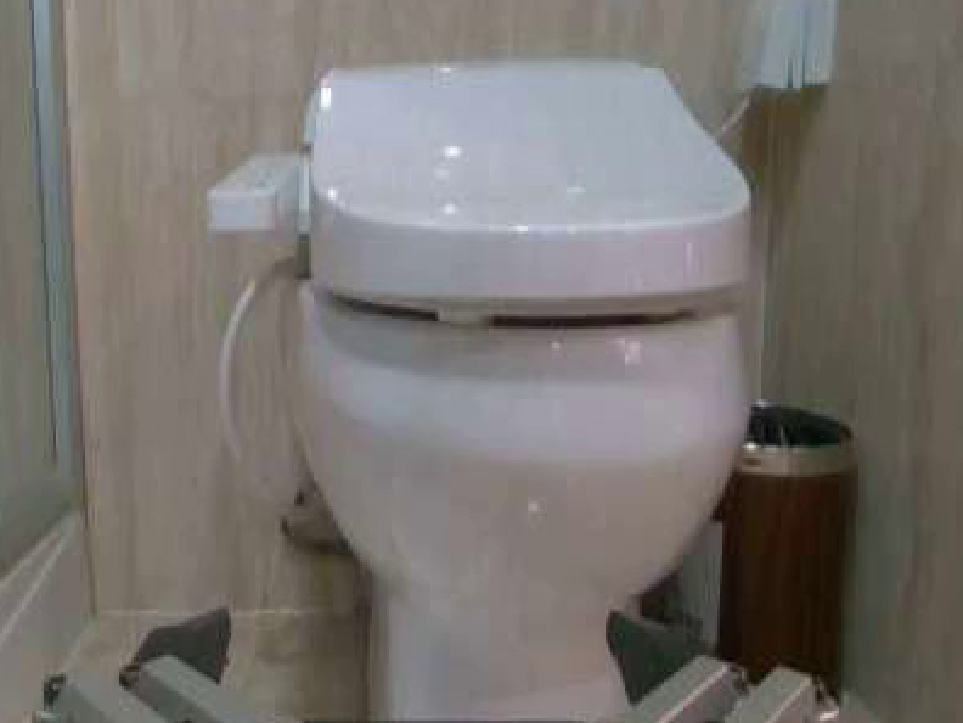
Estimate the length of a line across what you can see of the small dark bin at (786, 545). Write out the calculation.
Physical span ≈ 14.1 cm
Edge pixels: (723, 540), (847, 550)
Span in pixels = √((847 - 723)² + (550 - 540)²) = 124 px
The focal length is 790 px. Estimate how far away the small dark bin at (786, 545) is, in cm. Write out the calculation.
Depth = focal length · physical span / span in pixels = 790 · 14.1 / 124 = 89.8 cm
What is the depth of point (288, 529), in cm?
118.5
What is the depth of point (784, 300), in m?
1.109
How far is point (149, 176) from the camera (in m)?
1.118
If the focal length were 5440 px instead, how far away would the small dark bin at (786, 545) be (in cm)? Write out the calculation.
Depth = focal length · physical span / span in pixels = 5440 · 14.1 / 124 = 618.6 cm
